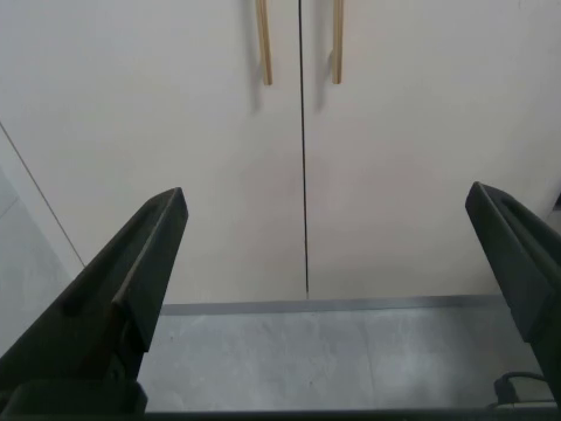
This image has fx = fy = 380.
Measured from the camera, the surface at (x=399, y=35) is 0.423m away.
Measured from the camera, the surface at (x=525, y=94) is 0.466m away.
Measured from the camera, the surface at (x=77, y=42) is 0.436m away.
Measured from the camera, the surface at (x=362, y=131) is 0.506m away.
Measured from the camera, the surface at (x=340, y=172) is 0.552m away.
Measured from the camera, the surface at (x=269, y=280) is 0.723m away.
